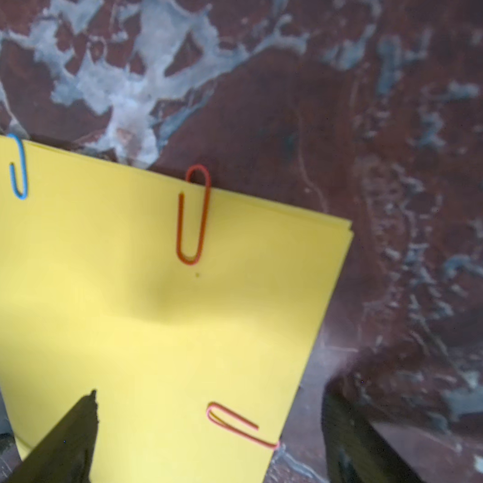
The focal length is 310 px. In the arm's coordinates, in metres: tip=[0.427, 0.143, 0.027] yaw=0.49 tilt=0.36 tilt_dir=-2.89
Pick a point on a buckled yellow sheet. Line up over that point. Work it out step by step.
Buckled yellow sheet: at (148, 327)
Where the gripper would land: (223, 378)
Error right in the image ≈ -0.029 m
Error up in the image ≈ 0.013 m
Image right, in the arm's axes = (cos(yaw), sin(yaw)) = (cos(0.49), sin(0.49)) = (0.882, 0.471)
Image up, in the arm's axes = (-sin(yaw), cos(yaw)) = (-0.471, 0.882)
Move = error right × image right + error up × image up = -0.029 × (0.882, 0.471) + 0.013 × (-0.471, 0.882) = (-0.032, -0.002) m
Goal = tip + move = (0.427, 0.143) + (-0.032, -0.002) = (0.395, 0.141) m
Length of the move = √((-0.032)² + (-0.002)²) = 0.032 m
Already lined up (within 0.02 m)? 0.032 ≥ 0.02, so no
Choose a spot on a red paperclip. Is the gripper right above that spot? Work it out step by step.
Red paperclip: at (194, 214)
Where the gripper would land: (223, 378)
Error right in the image ≈ -0.010 m
Error up in the image ≈ 0.056 m
Image right, in the arm's axes = (cos(yaw), sin(yaw)) = (cos(0.49), sin(0.49)) = (0.882, 0.471)
Image up, in the arm's axes = (-sin(yaw), cos(yaw)) = (-0.471, 0.882)
Move = error right × image right + error up × image up = -0.010 × (0.882, 0.471) + 0.056 × (-0.471, 0.882) = (-0.035, 0.045) m
Goal = tip + move = (0.427, 0.143) + (-0.035, 0.045) = (0.392, 0.188) m
Length of the move = √((-0.035)² + 0.045²) = 0.057 m
Lined up (within 0.02 m)? 0.057 ≥ 0.02, so no
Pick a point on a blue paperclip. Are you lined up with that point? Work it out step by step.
Blue paperclip: at (19, 166)
Where the gripper would land: (223, 378)
Error right in the image ≈ -0.075 m
Error up in the image ≈ 0.064 m
Image right, in the arm's axes = (cos(yaw), sin(yaw)) = (cos(0.49), sin(0.49)) = (0.882, 0.471)
Image up, in the arm's axes = (-sin(yaw), cos(yaw)) = (-0.471, 0.882)
Move = error right × image right + error up × image up = -0.075 × (0.882, 0.471) + 0.064 × (-0.471, 0.882) = (-0.096, 0.021) m
Goal = tip + move = (0.427, 0.143) + (-0.096, 0.021) = (0.331, 0.164) m
Length of the move = √((-0.096)² + 0.021²) = 0.098 m
Lined up (within 0.02 m)? 0.098 ≥ 0.02, so no
